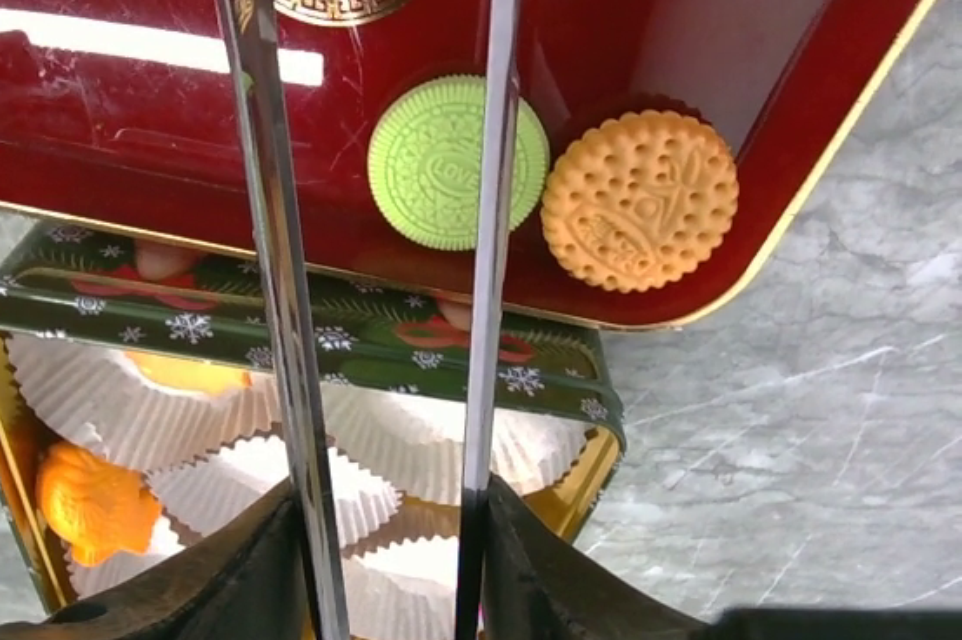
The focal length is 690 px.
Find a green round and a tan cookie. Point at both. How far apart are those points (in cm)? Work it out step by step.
Green round: pixel (427, 141), depth: about 16.4 cm
Tan cookie: pixel (639, 202), depth: about 17.2 cm
Gap across the image: about 5.5 cm
Depth gap = 17.2 - 16.4 = 0.8 cm
Distance = sqrt(gap across the image^2 + depth gap^2) = sqrt(5.5^2 + 0.8^2) = 5.6 cm
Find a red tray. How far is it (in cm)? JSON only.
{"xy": [75, 103], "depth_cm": 17.0}
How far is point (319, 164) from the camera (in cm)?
17.8
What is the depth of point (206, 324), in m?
0.16
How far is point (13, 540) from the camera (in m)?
0.31
